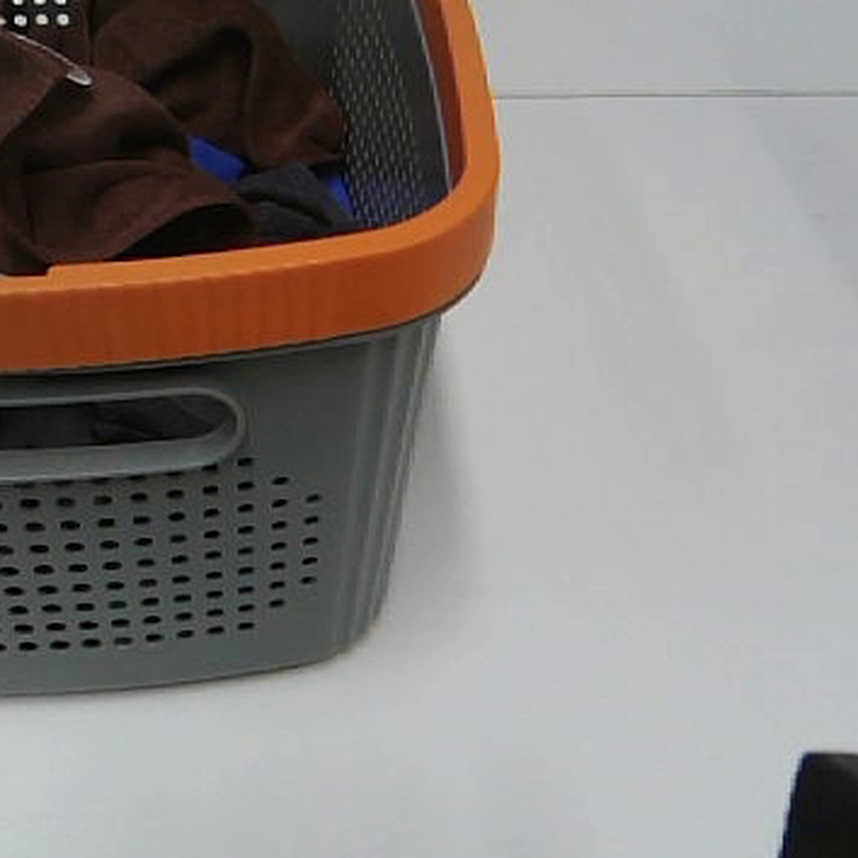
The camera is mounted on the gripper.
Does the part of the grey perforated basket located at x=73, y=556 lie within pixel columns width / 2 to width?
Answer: no
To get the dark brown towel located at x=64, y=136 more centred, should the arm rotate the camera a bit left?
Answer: yes
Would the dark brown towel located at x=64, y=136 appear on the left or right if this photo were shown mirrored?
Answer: right
